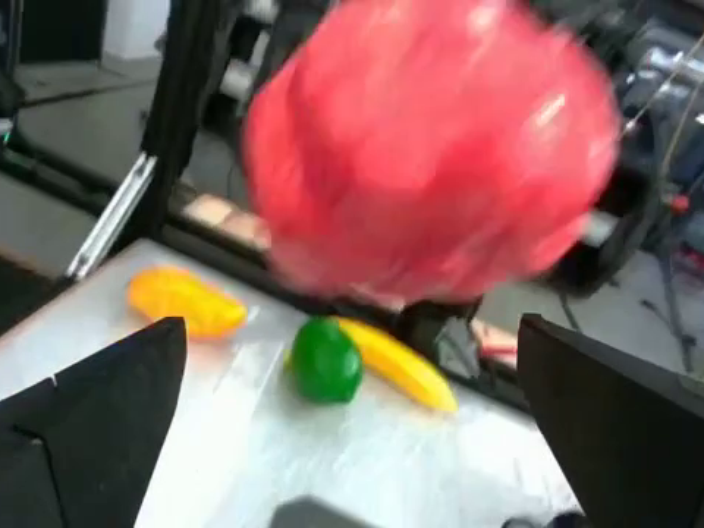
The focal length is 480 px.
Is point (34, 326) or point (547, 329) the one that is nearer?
point (547, 329)

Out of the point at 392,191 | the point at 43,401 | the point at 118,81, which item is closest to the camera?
the point at 43,401

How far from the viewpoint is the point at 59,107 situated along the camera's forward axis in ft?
8.681

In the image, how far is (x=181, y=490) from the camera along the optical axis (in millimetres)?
336

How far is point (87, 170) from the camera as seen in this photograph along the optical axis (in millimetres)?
603

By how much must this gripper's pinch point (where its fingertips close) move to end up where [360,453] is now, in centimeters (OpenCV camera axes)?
(0.5, 15.5, 32.6)

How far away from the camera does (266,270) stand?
0.596 meters

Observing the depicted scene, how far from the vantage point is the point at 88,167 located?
61.0 centimetres

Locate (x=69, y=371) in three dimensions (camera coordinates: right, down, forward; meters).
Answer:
(-0.046, 0.017, 0.074)

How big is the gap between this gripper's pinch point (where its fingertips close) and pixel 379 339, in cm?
43.2

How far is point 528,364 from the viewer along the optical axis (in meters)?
0.103

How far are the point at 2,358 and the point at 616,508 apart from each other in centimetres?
42.6

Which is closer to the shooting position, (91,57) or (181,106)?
(181,106)

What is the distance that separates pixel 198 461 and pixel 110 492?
0.320 m

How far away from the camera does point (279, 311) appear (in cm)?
56.1

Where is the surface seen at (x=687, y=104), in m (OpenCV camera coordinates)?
(2.752, -1.312, 4.094)

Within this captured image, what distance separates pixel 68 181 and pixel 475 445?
578mm

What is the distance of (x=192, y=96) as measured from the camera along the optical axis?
0.494 m

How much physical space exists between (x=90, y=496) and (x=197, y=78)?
489mm

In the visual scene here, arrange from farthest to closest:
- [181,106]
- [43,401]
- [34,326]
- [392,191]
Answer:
[181,106] > [34,326] > [392,191] > [43,401]

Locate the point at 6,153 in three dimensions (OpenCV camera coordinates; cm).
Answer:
(-44.2, -14.2, 57.2)

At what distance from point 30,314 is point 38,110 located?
271.4 centimetres

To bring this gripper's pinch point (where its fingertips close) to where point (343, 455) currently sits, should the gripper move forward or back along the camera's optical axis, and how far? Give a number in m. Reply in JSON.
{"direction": "forward", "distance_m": 0.316}

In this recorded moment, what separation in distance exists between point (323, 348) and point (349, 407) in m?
0.076

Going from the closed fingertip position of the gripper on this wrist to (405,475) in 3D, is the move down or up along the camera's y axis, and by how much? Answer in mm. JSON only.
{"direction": "down", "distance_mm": 175}

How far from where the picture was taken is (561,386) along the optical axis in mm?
92
